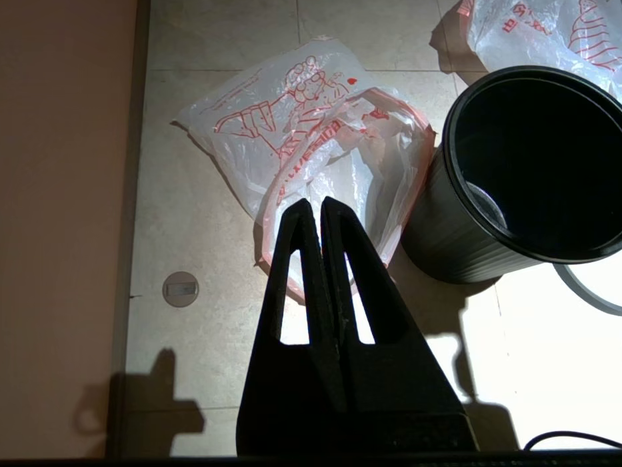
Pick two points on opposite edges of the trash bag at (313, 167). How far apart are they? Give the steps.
Physical span: about 32.8 cm
Edge pixels: (245, 208), (413, 108)
Span in pixels = sqrt((413 - 245)^2 + (208 - 108)^2) = 196 px
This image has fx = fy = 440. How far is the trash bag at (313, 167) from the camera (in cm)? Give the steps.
Depth = focal length * physical span / span in pixels = 440 * 32.8 / 196 = 73.6 cm
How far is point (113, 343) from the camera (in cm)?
65.3
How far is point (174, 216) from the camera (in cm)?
80.0
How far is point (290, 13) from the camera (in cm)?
102.8
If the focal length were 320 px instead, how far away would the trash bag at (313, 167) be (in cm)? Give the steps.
Depth = focal length * physical span / span in pixels = 320 * 32.8 / 196 = 53.6 cm
